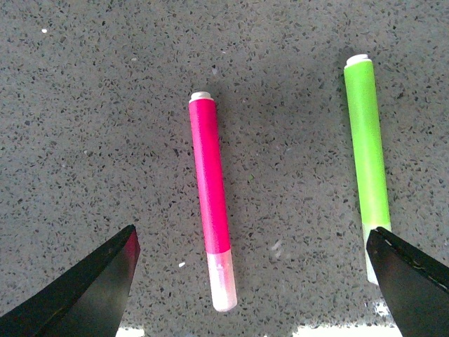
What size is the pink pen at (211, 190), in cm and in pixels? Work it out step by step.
Actual span ≈ 13.0 cm
Edge pixels: (200, 92), (225, 311)
Apparent span = √((225 − 200)² + (311 − 92)²) = 220 px
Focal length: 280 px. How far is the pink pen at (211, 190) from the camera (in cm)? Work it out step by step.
Depth = focal length × actual span ÷ apparent span = 280 × 13.0 ÷ 220 = 16.5 cm
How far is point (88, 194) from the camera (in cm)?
18.6
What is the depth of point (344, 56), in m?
0.16
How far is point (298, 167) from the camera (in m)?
0.17
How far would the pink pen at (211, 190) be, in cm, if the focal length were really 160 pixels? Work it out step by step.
Depth = focal length × actual span ÷ apparent span = 160 × 13.0 ÷ 220 = 9.5 cm
